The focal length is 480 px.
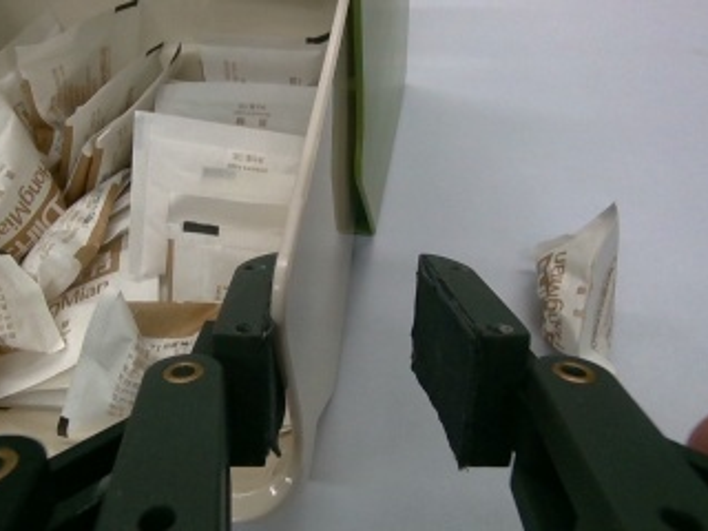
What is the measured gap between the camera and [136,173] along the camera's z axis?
0.450ft

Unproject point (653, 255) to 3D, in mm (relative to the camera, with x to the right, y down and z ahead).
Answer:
(122, -4, 207)

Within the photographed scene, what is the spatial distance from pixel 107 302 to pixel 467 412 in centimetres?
8.0

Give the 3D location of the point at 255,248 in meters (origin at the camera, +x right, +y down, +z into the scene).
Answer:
(-0.028, -0.005, 0.134)

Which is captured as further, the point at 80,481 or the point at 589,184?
the point at 589,184

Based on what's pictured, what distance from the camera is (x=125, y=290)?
0.461 ft

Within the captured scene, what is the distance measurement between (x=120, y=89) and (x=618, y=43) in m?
0.281

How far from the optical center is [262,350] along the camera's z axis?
69 millimetres

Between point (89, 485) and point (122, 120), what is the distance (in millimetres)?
131

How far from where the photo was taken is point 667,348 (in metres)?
0.183

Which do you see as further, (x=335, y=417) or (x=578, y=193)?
(x=578, y=193)

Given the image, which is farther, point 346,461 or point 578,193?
point 578,193

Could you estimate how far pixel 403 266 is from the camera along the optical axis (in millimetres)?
209

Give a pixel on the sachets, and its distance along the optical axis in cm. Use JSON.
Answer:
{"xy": [9, 266], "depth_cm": 13.4}

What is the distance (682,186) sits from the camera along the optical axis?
0.749 ft

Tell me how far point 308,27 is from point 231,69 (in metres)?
0.031

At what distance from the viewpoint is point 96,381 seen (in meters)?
0.088

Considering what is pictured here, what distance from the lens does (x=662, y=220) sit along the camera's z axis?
0.218 meters
